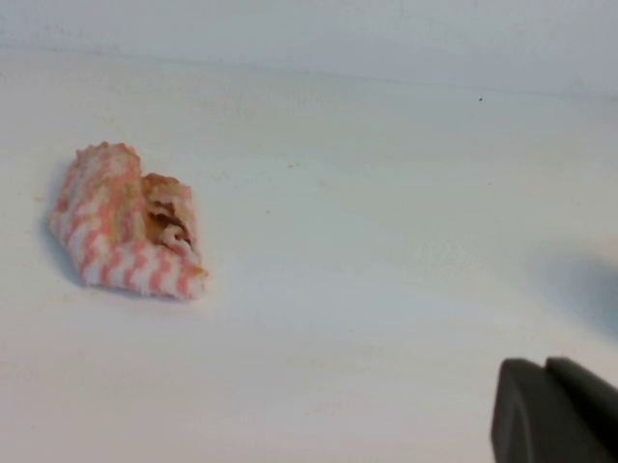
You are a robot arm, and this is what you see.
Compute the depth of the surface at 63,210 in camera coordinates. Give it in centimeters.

Close to 35.8 centimeters.

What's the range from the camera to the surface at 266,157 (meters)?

That's 0.454 meters.

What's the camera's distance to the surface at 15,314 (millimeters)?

Somewhere near 309 millimeters.

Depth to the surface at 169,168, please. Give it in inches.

The surface at 169,168 sits about 16.8 inches away.

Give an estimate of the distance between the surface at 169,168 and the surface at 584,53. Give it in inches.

roughly 16.9 inches

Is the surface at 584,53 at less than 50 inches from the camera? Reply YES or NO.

YES

